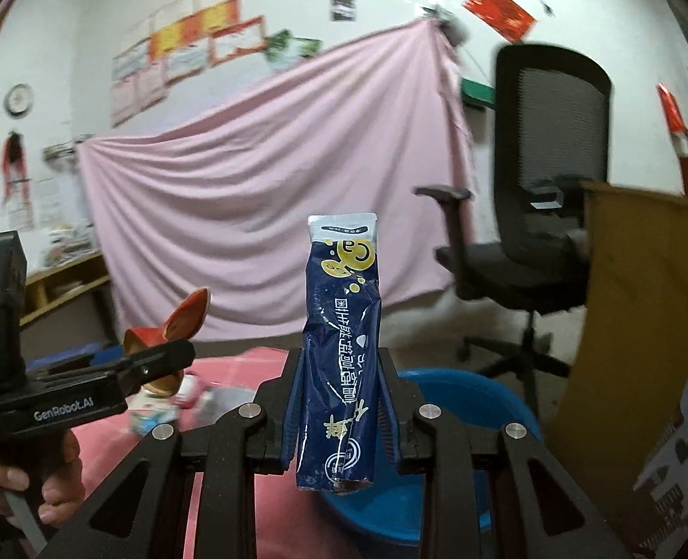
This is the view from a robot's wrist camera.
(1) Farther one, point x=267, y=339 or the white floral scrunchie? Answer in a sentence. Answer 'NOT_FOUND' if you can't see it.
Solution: NOT_FOUND
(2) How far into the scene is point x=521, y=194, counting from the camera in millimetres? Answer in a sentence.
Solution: The camera is 464 mm from point x=521, y=194.
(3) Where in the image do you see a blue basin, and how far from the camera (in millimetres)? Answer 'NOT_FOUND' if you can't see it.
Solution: x=477, y=391, 340 mm
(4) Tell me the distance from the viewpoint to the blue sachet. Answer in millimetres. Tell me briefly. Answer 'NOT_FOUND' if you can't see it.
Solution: Roughly 114 mm from the viewpoint.
